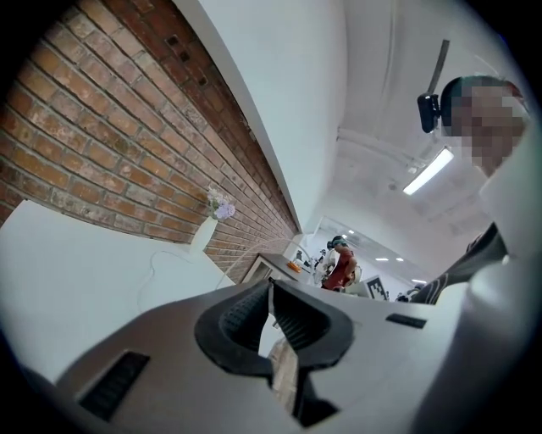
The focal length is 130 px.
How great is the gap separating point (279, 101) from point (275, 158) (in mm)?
310

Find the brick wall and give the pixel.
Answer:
[76,143]

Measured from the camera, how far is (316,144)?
3.603ft

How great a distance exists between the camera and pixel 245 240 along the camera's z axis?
1138 mm

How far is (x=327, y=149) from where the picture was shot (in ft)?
4.991

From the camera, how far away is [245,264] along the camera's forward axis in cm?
139.4

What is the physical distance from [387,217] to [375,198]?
1.924 feet

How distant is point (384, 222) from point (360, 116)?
2619mm

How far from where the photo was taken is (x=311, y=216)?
300.1 cm

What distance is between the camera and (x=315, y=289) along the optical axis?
0.088 meters

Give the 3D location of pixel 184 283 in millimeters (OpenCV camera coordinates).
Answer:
(-296, 225, 359)

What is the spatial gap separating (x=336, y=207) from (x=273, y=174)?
2688 millimetres

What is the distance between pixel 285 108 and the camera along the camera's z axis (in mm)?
530

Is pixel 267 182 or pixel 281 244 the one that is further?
pixel 281 244

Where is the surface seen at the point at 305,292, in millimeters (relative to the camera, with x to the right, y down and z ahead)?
(25, 55, 85)

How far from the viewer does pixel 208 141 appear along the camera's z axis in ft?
1.538

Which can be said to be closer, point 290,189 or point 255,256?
point 290,189

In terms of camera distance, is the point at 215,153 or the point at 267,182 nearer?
the point at 215,153
